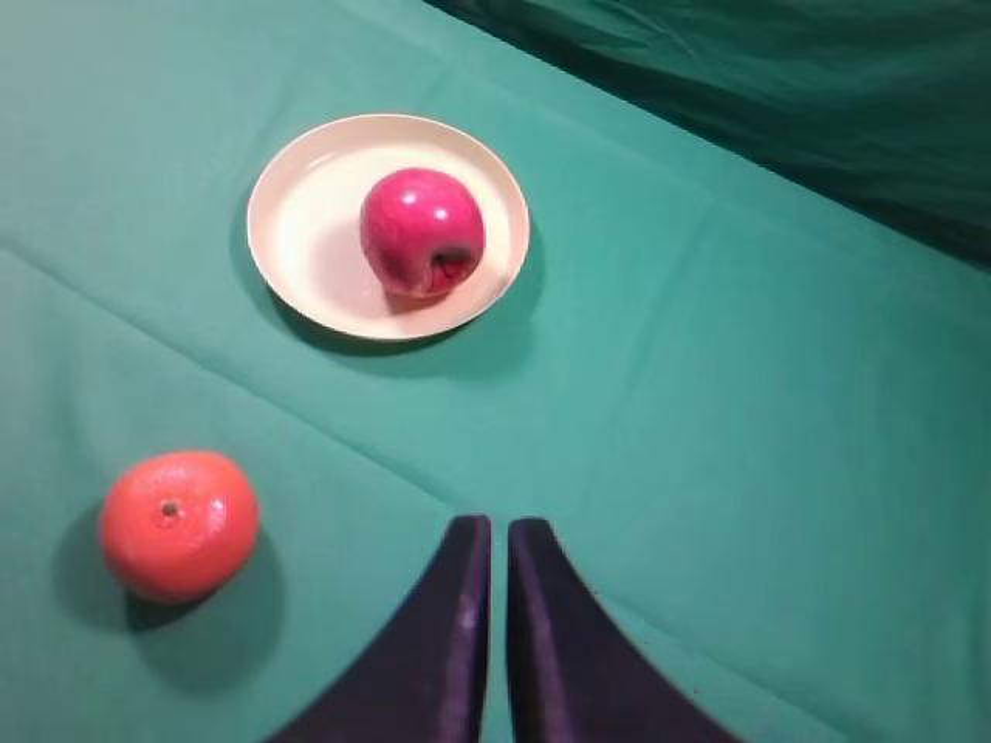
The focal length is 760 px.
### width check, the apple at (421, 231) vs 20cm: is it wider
no

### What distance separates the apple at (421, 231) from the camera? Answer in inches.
The depth is 17.0in.

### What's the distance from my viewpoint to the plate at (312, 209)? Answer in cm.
It's about 52.3cm away.

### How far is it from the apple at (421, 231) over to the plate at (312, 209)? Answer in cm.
~12.7cm

